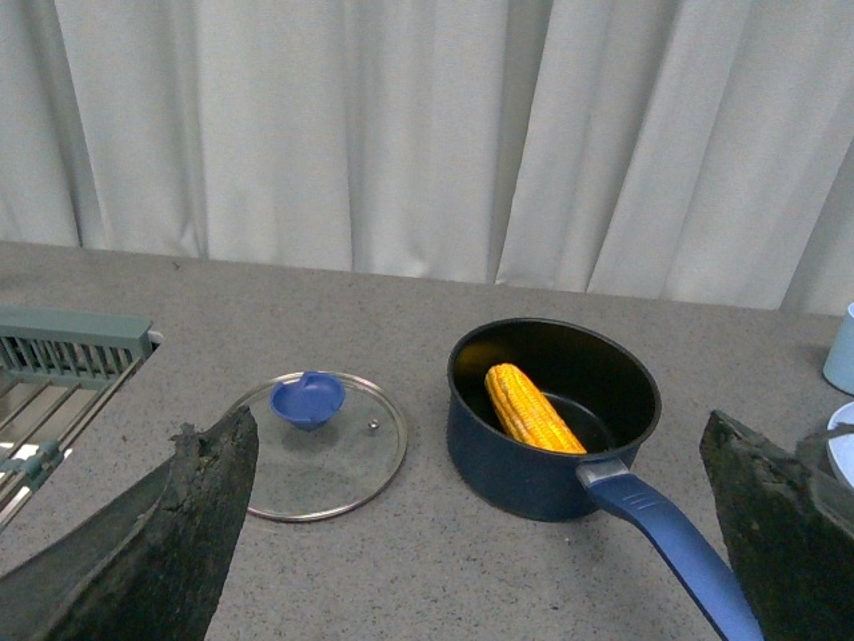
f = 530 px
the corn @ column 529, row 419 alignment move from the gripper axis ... 0.073 m right, then 0.211 m down
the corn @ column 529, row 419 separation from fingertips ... 0.340 m
